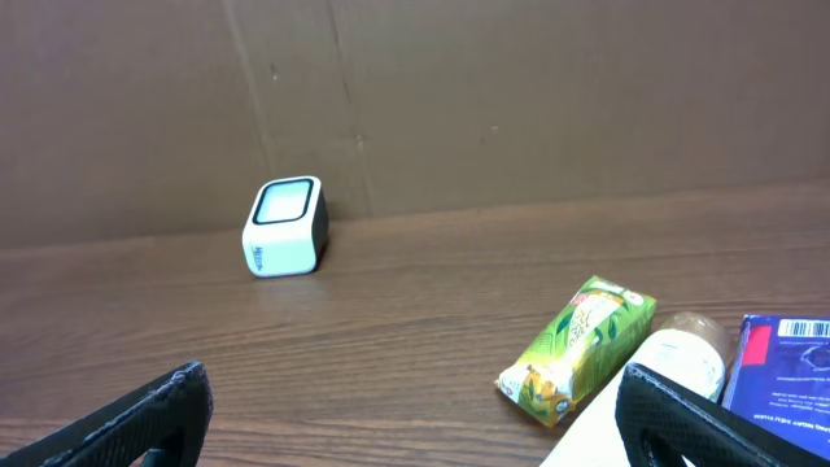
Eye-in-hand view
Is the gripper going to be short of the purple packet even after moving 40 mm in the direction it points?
yep

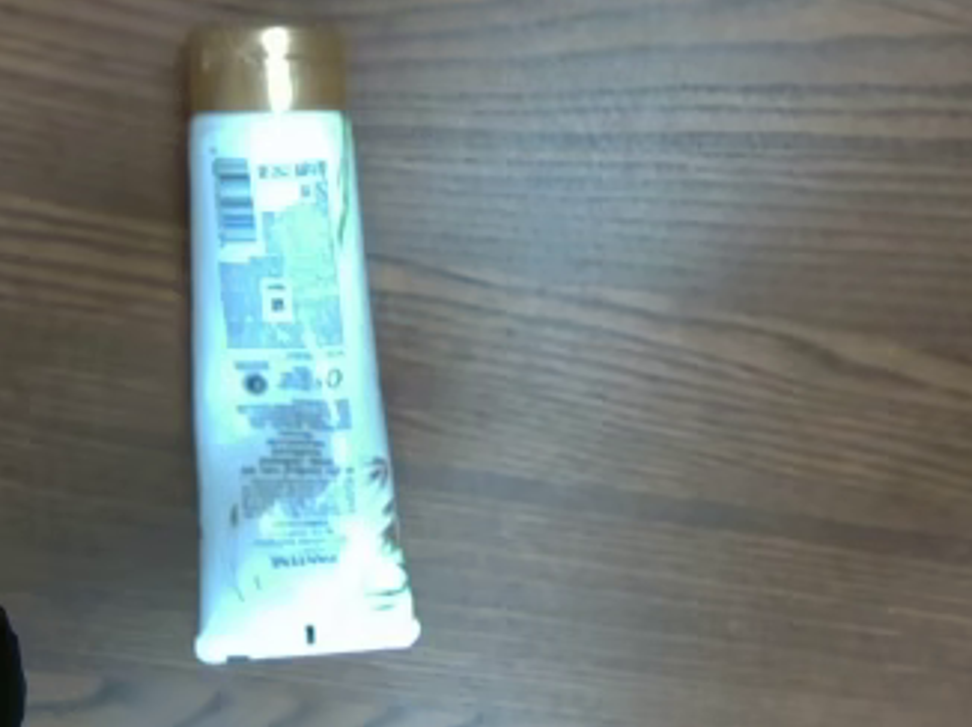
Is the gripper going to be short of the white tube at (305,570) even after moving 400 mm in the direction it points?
nope

